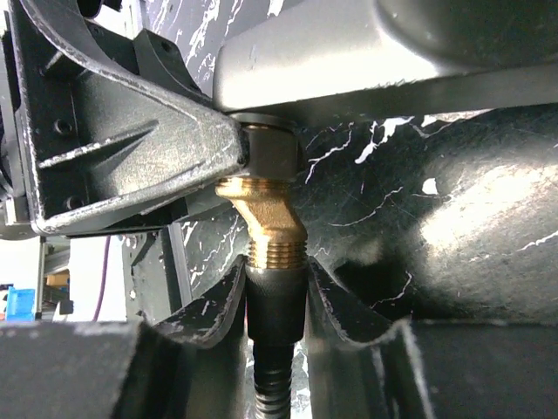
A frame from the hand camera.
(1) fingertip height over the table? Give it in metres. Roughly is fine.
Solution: 0.02 metres
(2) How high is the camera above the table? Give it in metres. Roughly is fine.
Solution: 0.11 metres
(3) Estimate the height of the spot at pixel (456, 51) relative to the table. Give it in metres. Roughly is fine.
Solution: 0.05 metres
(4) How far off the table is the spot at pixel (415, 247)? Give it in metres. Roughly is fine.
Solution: 0.00 metres
